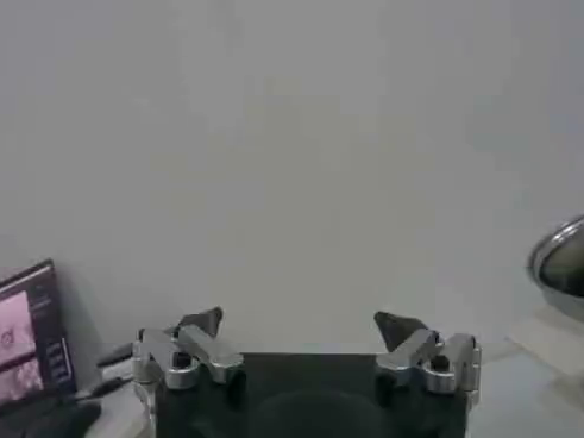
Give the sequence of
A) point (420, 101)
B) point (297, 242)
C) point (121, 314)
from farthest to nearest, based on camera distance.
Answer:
1. point (121, 314)
2. point (297, 242)
3. point (420, 101)

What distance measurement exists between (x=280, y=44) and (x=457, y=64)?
273 millimetres

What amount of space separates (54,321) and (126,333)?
5.30 inches

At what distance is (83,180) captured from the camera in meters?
0.732

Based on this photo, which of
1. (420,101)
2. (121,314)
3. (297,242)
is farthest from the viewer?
(121,314)

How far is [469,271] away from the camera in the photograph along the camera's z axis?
2.032ft

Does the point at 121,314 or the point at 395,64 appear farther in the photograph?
the point at 121,314

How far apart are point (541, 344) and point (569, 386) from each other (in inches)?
2.66

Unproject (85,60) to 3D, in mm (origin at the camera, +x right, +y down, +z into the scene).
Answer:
(-380, -291, 705)

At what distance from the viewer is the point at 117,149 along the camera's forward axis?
71.3 cm

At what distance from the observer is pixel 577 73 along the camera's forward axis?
21.47 inches

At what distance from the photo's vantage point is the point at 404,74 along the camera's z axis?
60.0cm

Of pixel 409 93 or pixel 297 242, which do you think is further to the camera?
pixel 297 242

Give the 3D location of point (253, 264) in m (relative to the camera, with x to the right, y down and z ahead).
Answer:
(-0.067, 0.081, 0.690)

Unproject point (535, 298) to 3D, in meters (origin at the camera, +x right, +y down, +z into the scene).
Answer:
(0.371, 0.121, 0.605)

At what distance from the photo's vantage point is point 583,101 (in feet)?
1.802

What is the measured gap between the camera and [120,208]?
2.380 ft

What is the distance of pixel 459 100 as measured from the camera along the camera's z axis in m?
0.587

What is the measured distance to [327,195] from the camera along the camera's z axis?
25.58 inches

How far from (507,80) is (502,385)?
43.2 cm

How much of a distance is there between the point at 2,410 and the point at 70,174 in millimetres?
464

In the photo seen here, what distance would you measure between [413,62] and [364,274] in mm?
338
